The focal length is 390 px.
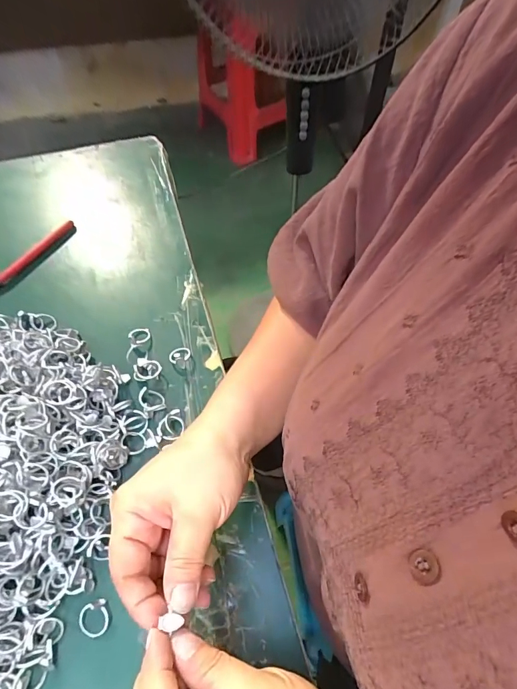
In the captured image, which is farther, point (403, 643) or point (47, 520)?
point (47, 520)

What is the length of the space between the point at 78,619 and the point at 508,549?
272 mm

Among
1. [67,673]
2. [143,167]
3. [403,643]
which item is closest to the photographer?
[403,643]

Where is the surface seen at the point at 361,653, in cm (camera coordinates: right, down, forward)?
(4.8, 14.6, 16.1)

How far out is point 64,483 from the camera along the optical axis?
0.28 m

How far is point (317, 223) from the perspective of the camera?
28.7 cm

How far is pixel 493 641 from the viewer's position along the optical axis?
0.12 meters

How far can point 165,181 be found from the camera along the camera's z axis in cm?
50.1

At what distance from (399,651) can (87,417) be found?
0.27 m

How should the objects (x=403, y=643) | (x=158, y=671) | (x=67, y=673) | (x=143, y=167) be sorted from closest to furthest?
(x=403, y=643)
(x=158, y=671)
(x=67, y=673)
(x=143, y=167)

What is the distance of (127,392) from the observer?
0.34 metres

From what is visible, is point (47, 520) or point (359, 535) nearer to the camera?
point (359, 535)

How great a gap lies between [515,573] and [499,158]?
158 millimetres

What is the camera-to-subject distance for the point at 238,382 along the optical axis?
27.8cm

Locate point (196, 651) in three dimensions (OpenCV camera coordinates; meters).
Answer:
(-0.032, 0.157, 0.179)

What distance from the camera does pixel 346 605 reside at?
0.585 ft

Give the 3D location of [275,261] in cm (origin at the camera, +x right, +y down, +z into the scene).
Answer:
(1.5, -6.6, 34.0)

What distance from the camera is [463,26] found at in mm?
191

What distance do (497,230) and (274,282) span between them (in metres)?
0.18

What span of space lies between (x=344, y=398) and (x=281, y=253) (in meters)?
0.18

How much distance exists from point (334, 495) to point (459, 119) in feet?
0.59

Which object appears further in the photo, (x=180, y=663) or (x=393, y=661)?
(x=180, y=663)

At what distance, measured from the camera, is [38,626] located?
0.787 feet
